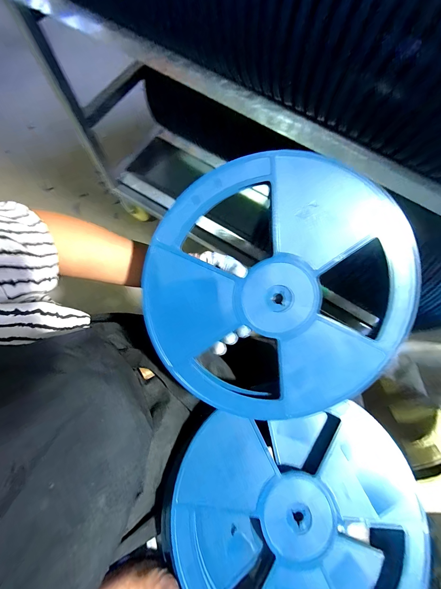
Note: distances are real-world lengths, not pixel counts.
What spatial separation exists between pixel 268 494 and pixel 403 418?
10.60 inches

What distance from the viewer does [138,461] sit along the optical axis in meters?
0.28

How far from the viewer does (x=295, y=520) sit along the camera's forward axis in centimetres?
31.9

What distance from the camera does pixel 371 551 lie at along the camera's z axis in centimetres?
32.3

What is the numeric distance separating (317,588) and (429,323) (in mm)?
490

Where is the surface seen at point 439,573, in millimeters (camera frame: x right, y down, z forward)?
(657, 834, 728)

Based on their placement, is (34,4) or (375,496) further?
(34,4)

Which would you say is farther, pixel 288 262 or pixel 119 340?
pixel 119 340

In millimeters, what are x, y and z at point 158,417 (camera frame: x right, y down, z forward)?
(-85, 170, 337)

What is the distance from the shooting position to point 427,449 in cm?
35.2

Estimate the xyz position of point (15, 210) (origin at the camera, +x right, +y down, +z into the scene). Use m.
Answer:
(-0.236, -0.096, 0.280)

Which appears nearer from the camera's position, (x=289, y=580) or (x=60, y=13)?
(x=289, y=580)

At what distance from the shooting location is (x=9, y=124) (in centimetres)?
112.4

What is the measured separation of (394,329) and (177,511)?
1.197ft

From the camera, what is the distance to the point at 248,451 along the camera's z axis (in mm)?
341

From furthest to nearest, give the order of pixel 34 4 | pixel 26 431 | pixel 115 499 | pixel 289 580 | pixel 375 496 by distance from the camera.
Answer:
pixel 34 4, pixel 375 496, pixel 289 580, pixel 115 499, pixel 26 431

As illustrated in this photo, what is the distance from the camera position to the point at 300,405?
12.74 inches

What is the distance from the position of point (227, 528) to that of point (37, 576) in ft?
0.75

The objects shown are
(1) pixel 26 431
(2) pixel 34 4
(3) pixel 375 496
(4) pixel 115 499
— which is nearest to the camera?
(1) pixel 26 431

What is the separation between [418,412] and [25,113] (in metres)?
1.71

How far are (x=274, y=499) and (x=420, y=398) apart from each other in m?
0.31

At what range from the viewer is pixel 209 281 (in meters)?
0.29

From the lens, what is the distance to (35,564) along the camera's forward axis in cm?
18.1
